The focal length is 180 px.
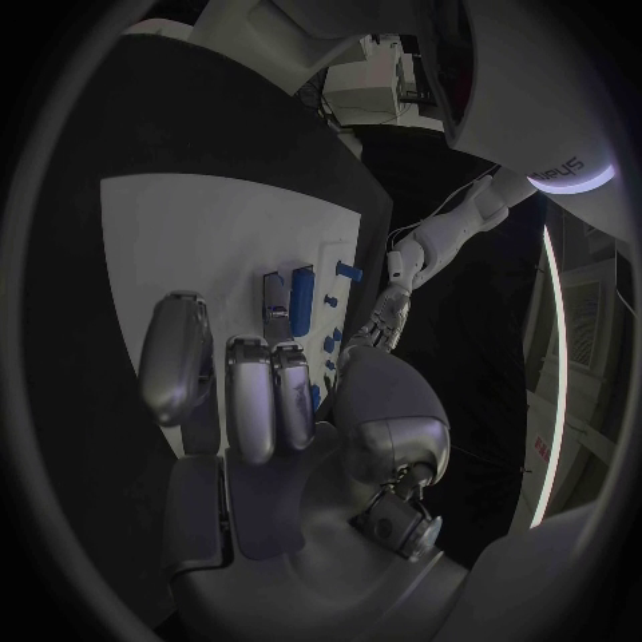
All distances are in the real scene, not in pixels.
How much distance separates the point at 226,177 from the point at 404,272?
41.4cm

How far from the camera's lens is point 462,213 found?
372mm

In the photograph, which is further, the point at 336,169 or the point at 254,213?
the point at 336,169

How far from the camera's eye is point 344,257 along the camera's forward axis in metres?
0.326

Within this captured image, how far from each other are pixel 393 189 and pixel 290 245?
4.307 ft

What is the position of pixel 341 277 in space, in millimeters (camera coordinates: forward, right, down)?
(338, 47, -66)

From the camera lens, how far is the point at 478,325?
82.6 cm

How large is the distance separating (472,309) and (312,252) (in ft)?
3.707

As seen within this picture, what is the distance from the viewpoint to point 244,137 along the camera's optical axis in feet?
0.354

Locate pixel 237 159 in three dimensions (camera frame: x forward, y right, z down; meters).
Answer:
(0.111, -0.062, -0.101)

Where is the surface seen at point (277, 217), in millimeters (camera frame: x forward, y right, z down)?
(167, -40, -83)

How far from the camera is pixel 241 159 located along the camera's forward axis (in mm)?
114

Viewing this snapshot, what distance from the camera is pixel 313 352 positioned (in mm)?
321

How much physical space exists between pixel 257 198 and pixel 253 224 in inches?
0.74

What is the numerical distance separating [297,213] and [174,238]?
0.437 ft

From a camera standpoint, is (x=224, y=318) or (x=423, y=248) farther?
(x=423, y=248)

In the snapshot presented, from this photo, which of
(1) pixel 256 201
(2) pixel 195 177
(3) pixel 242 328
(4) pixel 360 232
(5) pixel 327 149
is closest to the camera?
(2) pixel 195 177

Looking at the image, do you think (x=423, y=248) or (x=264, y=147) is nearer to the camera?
(x=264, y=147)

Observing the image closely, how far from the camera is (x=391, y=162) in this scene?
1097mm

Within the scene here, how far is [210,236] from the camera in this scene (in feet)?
0.373

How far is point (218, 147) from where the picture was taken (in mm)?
95

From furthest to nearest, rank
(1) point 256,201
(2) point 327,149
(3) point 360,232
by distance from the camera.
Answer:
1. (3) point 360,232
2. (2) point 327,149
3. (1) point 256,201

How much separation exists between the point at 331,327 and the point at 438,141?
147.9cm
